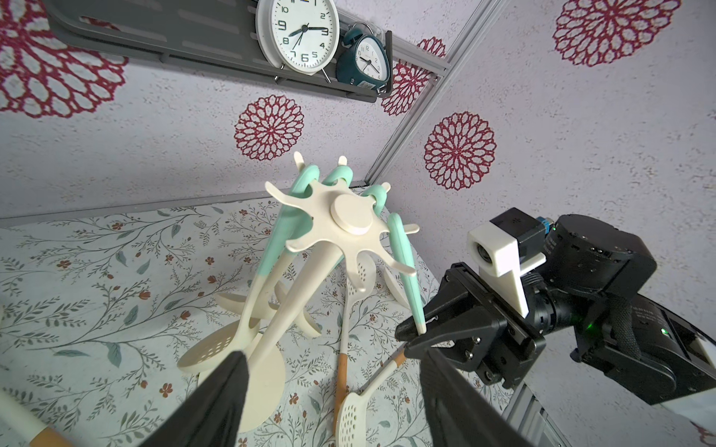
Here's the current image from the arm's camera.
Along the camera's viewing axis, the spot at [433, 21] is 0.564m out.
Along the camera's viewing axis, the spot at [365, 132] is 0.758m out.
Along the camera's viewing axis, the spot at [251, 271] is 0.536m out.
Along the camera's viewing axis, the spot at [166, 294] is 0.443m out.
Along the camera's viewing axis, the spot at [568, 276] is 0.233m out.
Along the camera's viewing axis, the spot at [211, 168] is 0.569m out.
